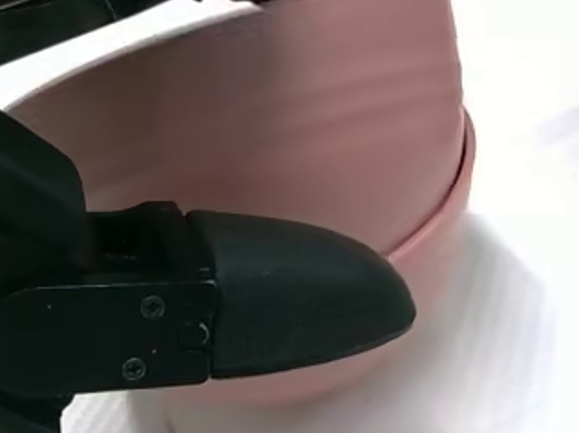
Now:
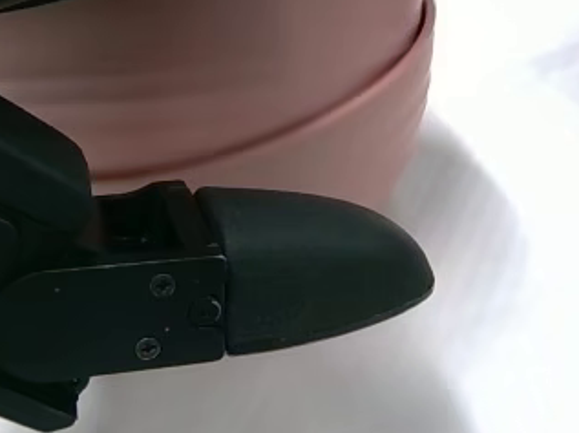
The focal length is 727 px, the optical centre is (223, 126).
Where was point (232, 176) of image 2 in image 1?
hidden
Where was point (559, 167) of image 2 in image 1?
[571, 245]
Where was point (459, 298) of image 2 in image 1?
[500, 386]
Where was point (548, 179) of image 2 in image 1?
[563, 259]
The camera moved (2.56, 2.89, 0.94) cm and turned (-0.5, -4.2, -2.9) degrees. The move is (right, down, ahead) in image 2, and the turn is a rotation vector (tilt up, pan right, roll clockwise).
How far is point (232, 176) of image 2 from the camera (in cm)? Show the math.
Match in image 1: hidden, so can't triangulate
Estimated depth ≈ 13.3 cm
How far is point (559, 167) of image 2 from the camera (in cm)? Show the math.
Match in image 1: (571, 245)
Lens distortion: small
Without the rotation = (571, 245) rotated by (0.5, 4.2, 2.9) degrees = (632, 262)
Parallax in y = 262 - 167 = 95 px
Pixels from centre = 262 - 126 = 136 px
Depth = (focal length * move down - pixels from centre * move ahead) / parallax = (727 * 2.89 - 136 * 0.94) / 95 = (2101.03 - 127.84) / 95 = 1973.19 / 95 = 20.8 cm
